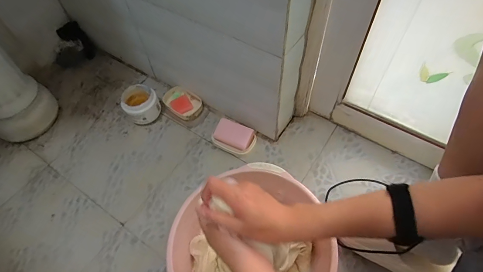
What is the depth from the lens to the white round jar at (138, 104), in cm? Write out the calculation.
Edge pixels: (140, 84), (140, 125)
True size across the view ≈ 12.0 cm
Size in the image = 125 - 84 = 41 px
Focal length ≈ 290 px
Depth = focal length · true size / size in the image = 290 · 12.0 / 41 = 84.9 cm
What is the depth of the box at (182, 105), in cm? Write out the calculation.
Edge pixels: (168, 90), (198, 115)
True size across the view ≈ 11.9 cm
Size in the image = √((198 - 168)² + (115 - 90)²) = 39 px
Depth = focal length · true size / size in the image = 290 · 11.9 / 39 = 88.5 cm
